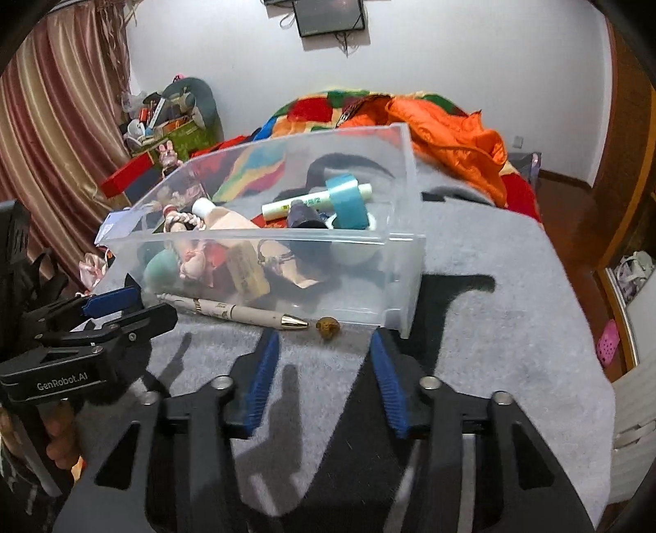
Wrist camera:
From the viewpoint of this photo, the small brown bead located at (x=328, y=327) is 6 inches away.
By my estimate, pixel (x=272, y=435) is 4 inches from the camera.
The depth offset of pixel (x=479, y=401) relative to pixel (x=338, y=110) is -25 inches.
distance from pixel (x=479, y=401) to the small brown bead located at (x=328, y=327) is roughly 4 inches
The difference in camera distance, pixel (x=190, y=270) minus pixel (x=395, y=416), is 3 inches.
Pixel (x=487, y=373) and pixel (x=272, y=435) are 5 inches apart.
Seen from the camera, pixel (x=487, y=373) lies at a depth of 4 inches.
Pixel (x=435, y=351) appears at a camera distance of 5 inches.
